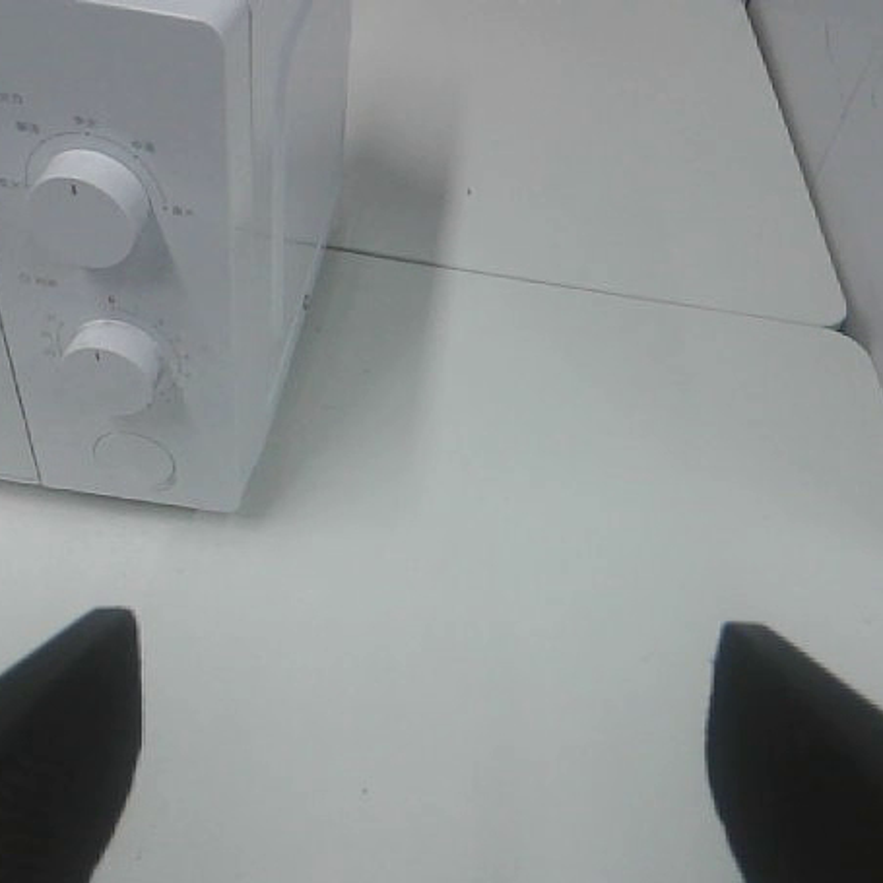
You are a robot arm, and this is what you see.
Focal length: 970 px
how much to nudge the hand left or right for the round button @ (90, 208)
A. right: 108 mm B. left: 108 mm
B. left: 108 mm
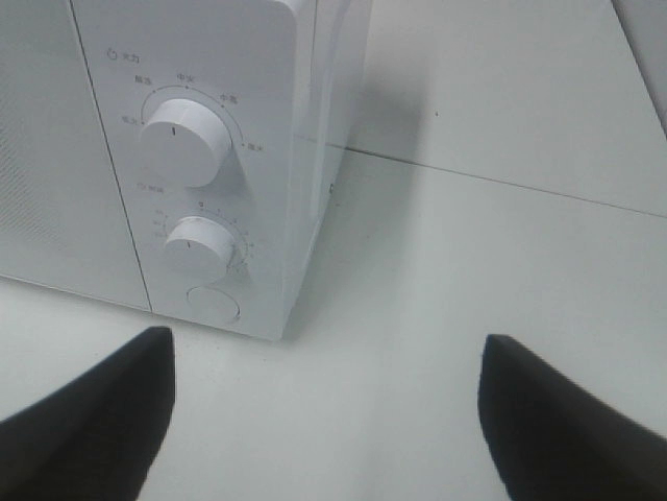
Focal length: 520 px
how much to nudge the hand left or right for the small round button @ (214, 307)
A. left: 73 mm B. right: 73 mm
A. left: 73 mm
